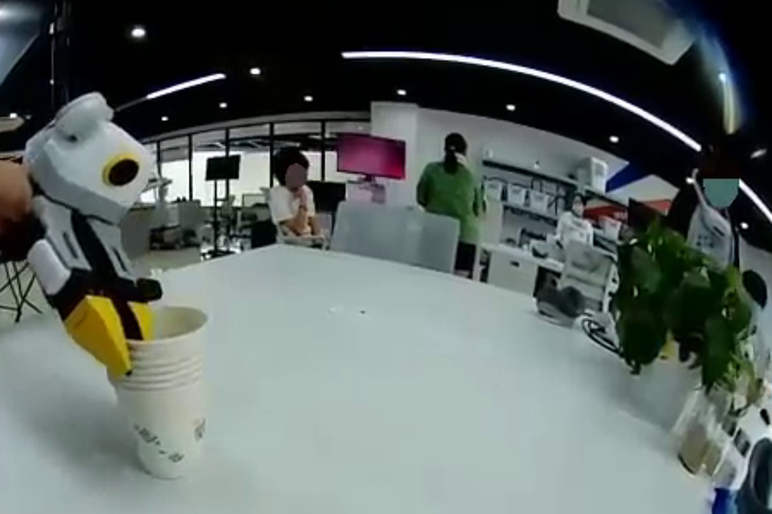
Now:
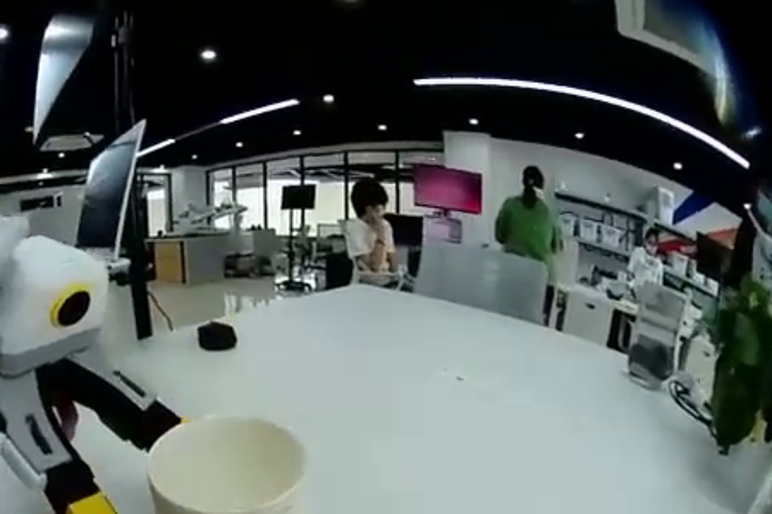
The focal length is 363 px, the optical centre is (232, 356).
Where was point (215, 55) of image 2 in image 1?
[145, 33]
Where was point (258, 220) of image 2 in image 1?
[183, 193]
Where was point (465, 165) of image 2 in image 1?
[390, 134]
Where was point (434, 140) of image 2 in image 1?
[361, 110]
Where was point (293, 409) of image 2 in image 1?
[215, 339]
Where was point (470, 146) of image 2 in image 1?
[397, 116]
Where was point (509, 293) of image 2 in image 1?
[429, 248]
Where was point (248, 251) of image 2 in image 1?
[173, 224]
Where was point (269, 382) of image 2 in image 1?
hidden
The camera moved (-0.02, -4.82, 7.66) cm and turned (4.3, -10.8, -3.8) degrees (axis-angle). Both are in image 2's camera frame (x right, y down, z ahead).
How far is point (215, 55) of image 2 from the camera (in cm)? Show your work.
Match in image 1: (145, 33)
Lens distortion: too large to triangulate
Depth by eye ~ 240.0 cm
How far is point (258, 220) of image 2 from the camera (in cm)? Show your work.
Match in image 1: (183, 193)
Lens distortion: too large to triangulate
Depth by eye ~ 542.3 cm
